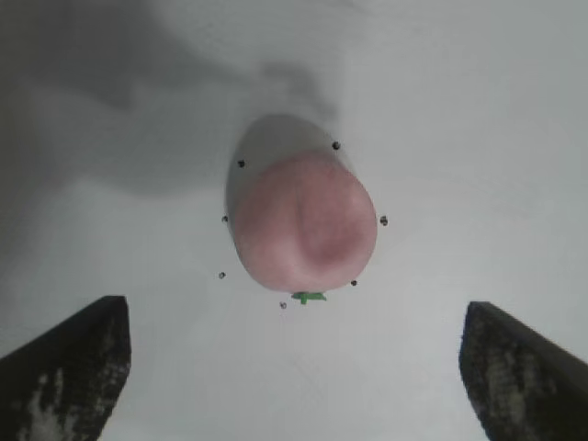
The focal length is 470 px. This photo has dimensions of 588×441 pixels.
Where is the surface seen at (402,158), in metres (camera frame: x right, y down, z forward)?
(0.053, -0.026, 0.238)

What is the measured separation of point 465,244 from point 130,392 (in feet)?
0.63

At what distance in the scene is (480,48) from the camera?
0.23 metres

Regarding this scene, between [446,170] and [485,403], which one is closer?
[485,403]

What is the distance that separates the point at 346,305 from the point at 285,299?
3.2 cm

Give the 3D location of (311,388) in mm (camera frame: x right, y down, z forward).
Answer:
(8, 94, 251)

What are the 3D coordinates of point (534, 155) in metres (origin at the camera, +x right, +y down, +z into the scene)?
(0.118, -0.027, 0.237)

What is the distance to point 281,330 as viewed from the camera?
248 millimetres

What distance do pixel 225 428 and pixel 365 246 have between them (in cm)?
12.8

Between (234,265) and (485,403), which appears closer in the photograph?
(485,403)

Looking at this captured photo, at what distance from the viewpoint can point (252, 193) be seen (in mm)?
220

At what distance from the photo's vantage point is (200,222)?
24.2cm

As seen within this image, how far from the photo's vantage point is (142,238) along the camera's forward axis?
0.24m

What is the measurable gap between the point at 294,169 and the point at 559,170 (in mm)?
135

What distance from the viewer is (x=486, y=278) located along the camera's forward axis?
9.61 inches

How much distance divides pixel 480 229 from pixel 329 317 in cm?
8.9

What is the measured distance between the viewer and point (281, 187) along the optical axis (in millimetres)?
205

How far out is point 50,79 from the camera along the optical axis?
236 millimetres

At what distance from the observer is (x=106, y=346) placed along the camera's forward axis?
10.7 cm

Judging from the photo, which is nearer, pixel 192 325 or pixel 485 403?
pixel 485 403

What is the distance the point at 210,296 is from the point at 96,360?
144mm
